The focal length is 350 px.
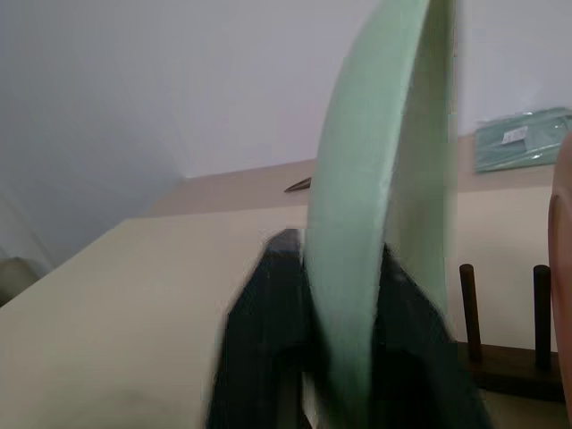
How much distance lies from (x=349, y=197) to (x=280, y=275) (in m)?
0.020

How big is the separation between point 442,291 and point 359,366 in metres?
0.149

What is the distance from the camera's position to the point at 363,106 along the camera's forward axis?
0.063m

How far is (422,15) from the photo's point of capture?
6.4cm

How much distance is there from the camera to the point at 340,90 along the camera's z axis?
0.230 feet

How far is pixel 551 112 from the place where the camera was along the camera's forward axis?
481 millimetres

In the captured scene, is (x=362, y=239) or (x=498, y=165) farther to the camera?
(x=498, y=165)

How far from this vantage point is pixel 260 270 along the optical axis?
0.223ft

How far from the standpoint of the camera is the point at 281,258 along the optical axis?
7.1 centimetres

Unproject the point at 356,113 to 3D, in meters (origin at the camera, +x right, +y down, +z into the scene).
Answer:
(0.014, -0.018, 0.064)

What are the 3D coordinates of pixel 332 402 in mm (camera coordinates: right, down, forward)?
(9, 33, 61)

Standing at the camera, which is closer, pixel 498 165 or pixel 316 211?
pixel 316 211

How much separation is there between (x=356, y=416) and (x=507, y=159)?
0.467 m

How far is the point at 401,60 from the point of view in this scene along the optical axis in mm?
62

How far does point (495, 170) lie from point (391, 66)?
429mm

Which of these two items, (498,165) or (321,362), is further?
(498,165)

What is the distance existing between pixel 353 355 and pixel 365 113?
0.042 metres

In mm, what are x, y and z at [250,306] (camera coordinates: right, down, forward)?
(-5, 16, 60)

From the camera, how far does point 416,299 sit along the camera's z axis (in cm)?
6.1

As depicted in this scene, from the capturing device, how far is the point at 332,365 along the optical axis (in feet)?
0.199

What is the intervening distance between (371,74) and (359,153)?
1.6 centimetres
